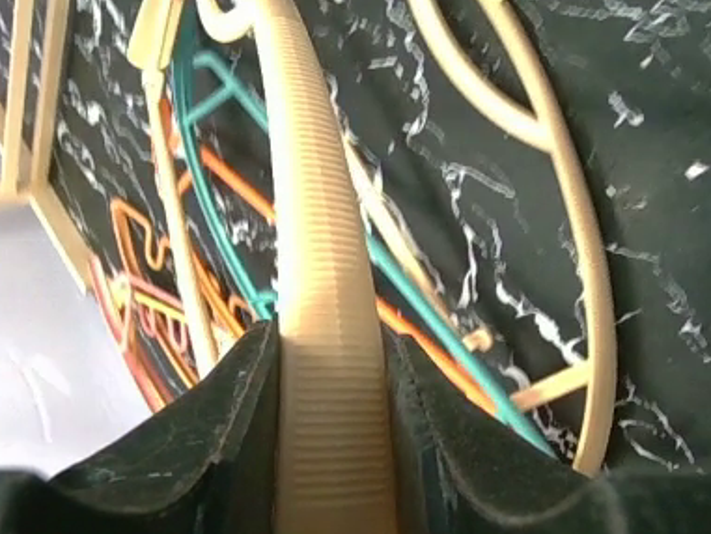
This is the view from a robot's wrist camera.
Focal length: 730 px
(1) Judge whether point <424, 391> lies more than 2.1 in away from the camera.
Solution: yes
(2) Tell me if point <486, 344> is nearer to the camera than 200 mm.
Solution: no
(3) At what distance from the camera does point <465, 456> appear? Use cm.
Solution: 8.4 cm
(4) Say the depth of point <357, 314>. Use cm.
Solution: 13.4 cm
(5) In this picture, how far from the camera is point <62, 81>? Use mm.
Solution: 634 mm
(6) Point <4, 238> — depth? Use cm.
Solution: 71.9 cm
